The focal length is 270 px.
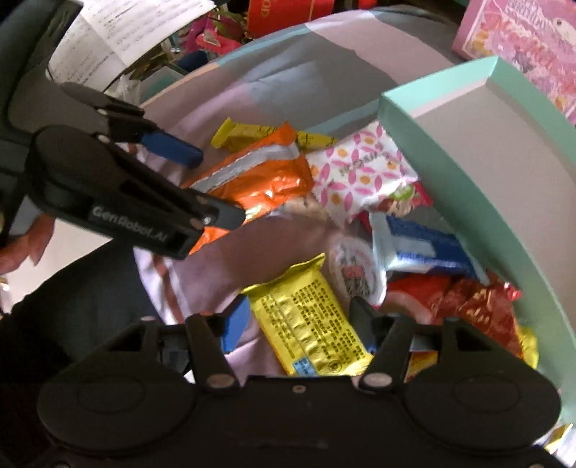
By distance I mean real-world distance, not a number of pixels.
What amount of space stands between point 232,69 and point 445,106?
0.268 metres

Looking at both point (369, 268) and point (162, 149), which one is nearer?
point (369, 268)

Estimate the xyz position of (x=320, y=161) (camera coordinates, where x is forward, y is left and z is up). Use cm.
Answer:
(18.7, -1.7, 5.6)

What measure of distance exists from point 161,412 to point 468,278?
7.27 inches

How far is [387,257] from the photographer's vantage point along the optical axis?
0.486ft

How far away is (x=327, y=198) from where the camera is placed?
186mm

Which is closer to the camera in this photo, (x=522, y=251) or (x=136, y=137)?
(x=522, y=251)

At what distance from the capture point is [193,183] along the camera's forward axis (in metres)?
0.186

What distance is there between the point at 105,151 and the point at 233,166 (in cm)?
9.7

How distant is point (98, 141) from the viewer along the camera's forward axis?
9.8 cm

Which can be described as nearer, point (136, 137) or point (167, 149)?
point (136, 137)

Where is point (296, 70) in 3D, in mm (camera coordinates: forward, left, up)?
(277, 2, 203)

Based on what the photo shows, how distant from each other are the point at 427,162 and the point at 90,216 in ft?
0.695

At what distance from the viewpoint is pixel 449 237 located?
0.176 metres

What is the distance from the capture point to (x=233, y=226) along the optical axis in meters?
0.167

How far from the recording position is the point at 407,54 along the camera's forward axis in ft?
0.946

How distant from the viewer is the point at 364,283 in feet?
0.539
